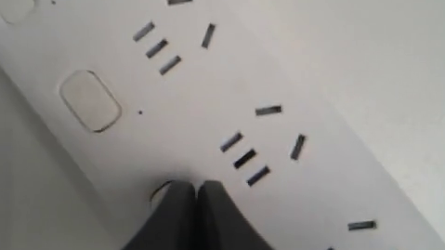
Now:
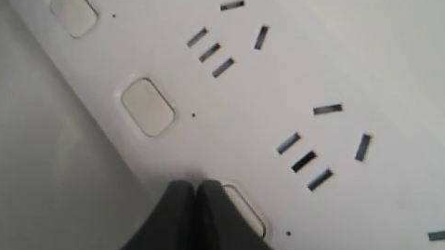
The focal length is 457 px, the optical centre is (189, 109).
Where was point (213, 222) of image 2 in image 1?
on the gripper
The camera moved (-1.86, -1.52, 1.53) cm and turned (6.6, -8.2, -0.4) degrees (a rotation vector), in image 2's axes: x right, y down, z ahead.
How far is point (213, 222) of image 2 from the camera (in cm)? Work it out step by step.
Match in image 1: it moves with the camera, so can't triangulate
Depth ≈ 9.3 cm
